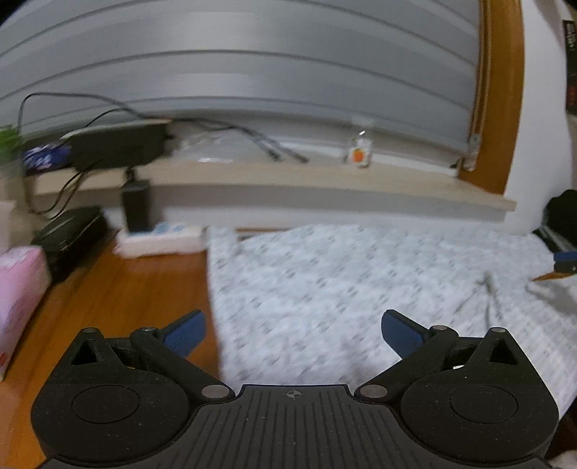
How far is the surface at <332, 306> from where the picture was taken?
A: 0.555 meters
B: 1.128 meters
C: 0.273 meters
C: 0.273 meters
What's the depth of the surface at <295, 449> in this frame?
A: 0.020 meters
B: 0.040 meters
B: 0.040 meters
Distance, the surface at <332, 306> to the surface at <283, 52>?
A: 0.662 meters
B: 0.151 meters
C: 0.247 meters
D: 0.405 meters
D: 0.405 meters
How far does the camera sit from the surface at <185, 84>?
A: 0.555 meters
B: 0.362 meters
B: 0.362 meters
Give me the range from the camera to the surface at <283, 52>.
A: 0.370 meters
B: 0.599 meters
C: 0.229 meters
A: 0.370 meters
